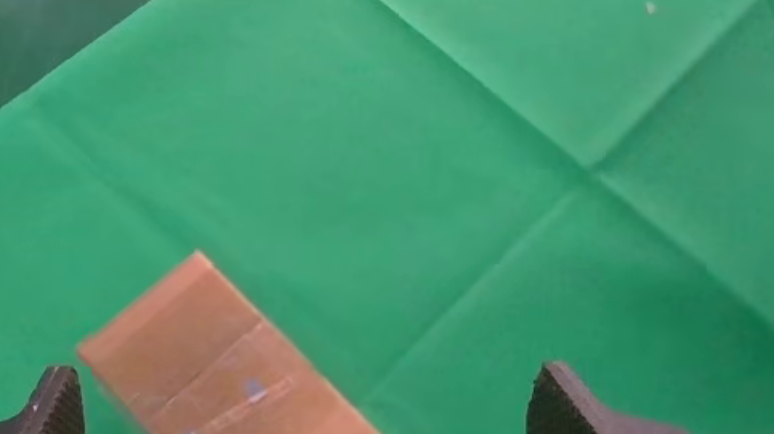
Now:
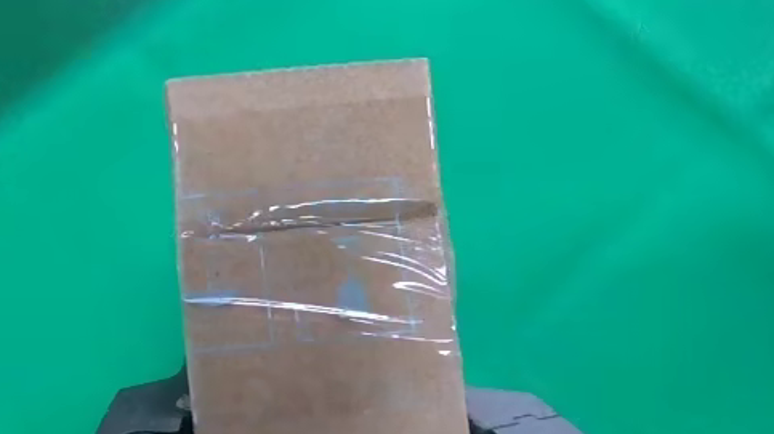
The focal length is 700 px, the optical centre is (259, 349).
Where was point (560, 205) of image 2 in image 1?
[434, 250]
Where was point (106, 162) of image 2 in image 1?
[10, 217]
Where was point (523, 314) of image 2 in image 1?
[403, 350]
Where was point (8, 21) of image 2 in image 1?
out of view
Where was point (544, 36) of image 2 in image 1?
[415, 98]
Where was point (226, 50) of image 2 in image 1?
[124, 112]
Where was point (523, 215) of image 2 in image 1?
[401, 259]
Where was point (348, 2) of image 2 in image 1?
[237, 68]
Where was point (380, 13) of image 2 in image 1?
[267, 78]
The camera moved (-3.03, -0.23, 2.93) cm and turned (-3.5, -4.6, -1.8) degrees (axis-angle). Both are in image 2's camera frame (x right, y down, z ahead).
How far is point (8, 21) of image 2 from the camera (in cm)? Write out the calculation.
Match in image 1: out of view, so can't triangulate
Depth by eye ≈ 47.9 cm
